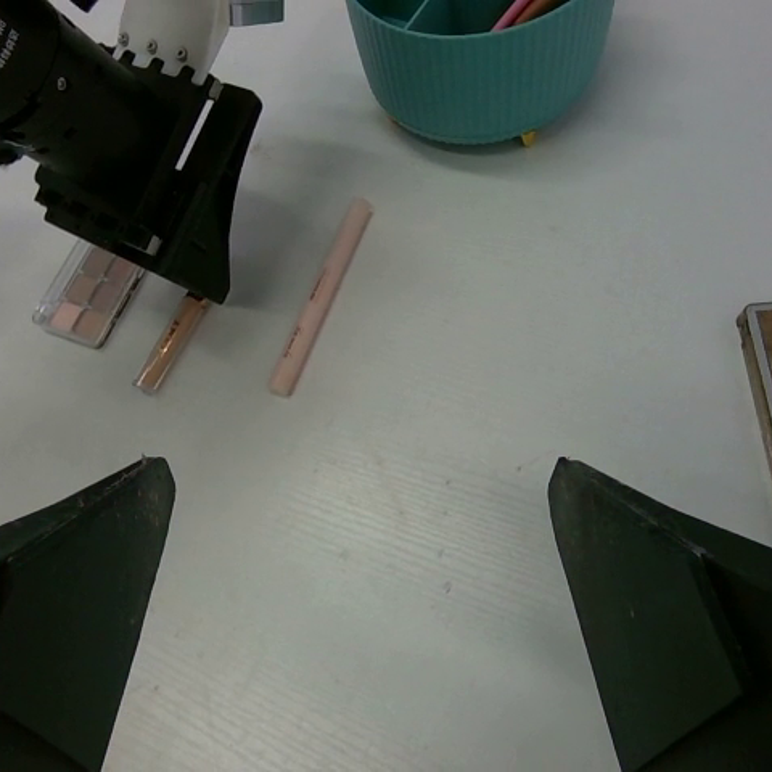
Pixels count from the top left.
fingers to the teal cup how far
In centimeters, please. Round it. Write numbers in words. twenty-six centimetres
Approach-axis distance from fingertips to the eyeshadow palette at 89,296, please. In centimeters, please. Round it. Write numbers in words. twenty-two centimetres
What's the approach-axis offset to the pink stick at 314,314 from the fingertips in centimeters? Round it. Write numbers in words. nineteen centimetres
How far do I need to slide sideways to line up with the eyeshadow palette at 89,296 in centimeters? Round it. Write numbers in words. left seventeen centimetres
